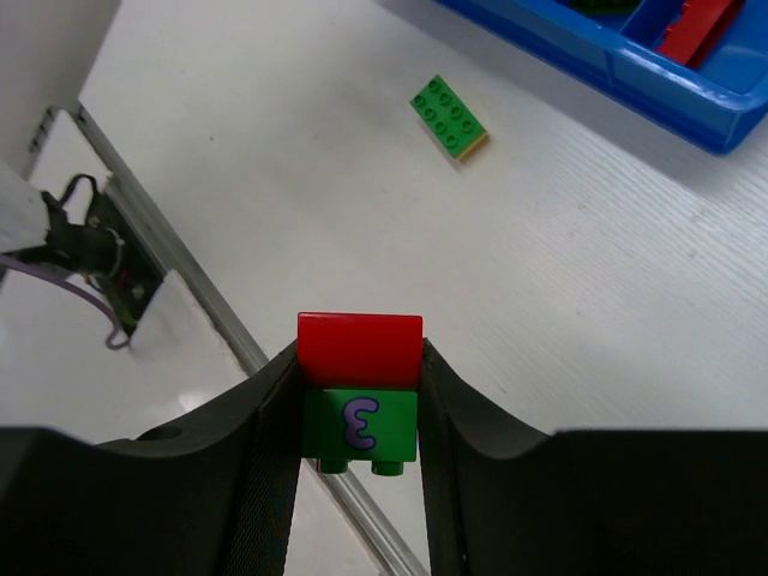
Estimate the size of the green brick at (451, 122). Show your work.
True size ≈ 6.6 cm
Opposite edges: (422, 88), (473, 149)
Size in pixels = √((473 - 422)² + (149 - 88)²) = 80 px
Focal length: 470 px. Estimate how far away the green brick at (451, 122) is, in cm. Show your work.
Depth = focal length × true size / size in pixels = 470 × 6.6 / 80 = 38.8 cm
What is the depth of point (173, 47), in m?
0.603
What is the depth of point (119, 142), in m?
0.655
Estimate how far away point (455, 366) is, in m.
0.383
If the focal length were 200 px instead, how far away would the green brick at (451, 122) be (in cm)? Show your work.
Depth = focal length × true size / size in pixels = 200 × 6.6 / 80 = 16.5 cm
